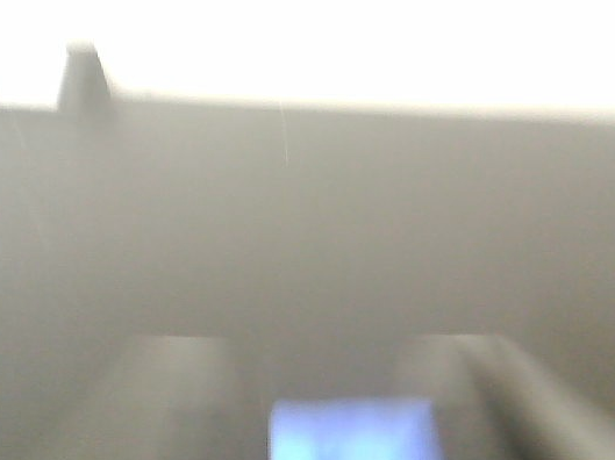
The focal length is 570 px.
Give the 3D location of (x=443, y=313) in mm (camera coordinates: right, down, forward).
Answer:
(117, 72, 496)

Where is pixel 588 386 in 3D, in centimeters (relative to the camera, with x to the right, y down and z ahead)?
(21.3, 11.9, 43.9)

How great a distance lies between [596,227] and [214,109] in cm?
49.8

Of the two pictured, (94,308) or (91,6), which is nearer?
(94,308)

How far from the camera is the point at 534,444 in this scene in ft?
0.272

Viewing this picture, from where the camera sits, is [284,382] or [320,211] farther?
[320,211]

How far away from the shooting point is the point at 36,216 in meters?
0.627

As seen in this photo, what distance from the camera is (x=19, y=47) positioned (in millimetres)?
800

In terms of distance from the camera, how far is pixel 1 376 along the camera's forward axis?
0.463 metres

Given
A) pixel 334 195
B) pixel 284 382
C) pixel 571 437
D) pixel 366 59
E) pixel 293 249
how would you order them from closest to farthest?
1. pixel 571 437
2. pixel 284 382
3. pixel 293 249
4. pixel 334 195
5. pixel 366 59

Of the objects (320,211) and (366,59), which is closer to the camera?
(320,211)

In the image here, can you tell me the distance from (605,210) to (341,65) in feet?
1.219

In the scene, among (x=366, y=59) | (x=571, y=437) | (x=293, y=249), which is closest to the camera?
(x=571, y=437)

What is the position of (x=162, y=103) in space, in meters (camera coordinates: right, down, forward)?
(-0.202, -0.176, 0.805)

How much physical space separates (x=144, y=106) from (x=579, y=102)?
0.585m

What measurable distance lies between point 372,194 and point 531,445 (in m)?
0.546

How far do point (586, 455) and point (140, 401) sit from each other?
6.7 cm

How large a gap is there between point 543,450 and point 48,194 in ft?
2.188

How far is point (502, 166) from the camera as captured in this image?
65.5 centimetres

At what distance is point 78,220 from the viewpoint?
2.036ft

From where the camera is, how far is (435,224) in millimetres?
580

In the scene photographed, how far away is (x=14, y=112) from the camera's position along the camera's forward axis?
0.785 m

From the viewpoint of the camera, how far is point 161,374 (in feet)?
0.344
